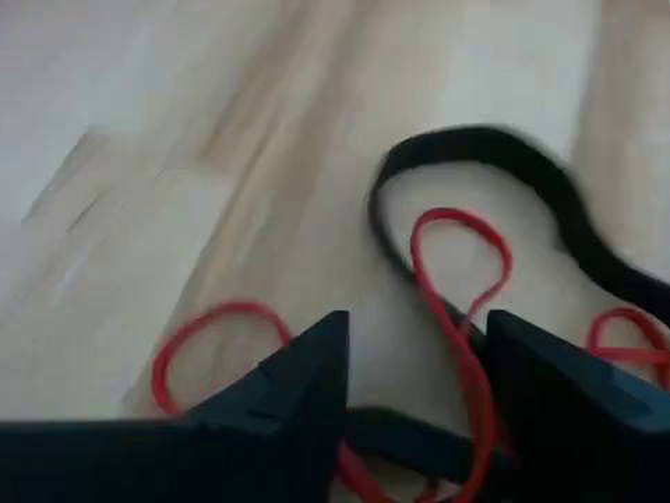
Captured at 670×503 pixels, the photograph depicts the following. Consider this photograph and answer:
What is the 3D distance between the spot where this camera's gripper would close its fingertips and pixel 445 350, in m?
0.012

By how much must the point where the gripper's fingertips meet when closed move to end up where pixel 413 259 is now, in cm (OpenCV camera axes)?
(0.0, -1.8, 1.4)

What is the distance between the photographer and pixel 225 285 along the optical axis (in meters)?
0.118

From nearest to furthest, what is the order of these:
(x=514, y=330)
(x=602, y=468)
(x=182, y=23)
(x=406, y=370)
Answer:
1. (x=602, y=468)
2. (x=514, y=330)
3. (x=406, y=370)
4. (x=182, y=23)

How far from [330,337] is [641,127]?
0.435ft

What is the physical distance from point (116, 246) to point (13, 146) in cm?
4.0

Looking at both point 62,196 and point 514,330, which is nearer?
point 514,330

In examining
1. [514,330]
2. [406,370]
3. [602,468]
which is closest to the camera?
[602,468]

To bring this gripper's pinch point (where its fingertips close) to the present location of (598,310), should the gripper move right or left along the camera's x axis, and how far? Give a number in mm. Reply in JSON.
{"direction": "right", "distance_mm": 52}

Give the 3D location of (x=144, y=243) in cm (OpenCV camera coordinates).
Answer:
(-4.8, -0.2, 12.0)

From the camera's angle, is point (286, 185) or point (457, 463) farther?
point (286, 185)

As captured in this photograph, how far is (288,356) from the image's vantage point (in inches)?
3.08

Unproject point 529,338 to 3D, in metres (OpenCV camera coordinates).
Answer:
(0.037, 0.017, 0.083)

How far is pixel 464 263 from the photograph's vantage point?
0.403 ft

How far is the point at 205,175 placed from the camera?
0.128m

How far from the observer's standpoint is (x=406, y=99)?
0.140m

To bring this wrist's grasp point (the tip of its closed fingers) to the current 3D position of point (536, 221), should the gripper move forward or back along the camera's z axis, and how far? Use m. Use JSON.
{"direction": "forward", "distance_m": 0.021}

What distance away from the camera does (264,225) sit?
12.4cm

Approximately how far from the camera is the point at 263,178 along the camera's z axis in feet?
0.421

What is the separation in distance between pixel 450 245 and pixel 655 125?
90 millimetres

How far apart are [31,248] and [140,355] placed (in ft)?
0.128

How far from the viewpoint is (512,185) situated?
0.433 ft

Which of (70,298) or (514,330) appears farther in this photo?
(70,298)

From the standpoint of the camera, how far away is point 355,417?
0.104m

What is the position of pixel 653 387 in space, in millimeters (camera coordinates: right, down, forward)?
(48, 20, 63)

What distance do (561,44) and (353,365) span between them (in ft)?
0.439
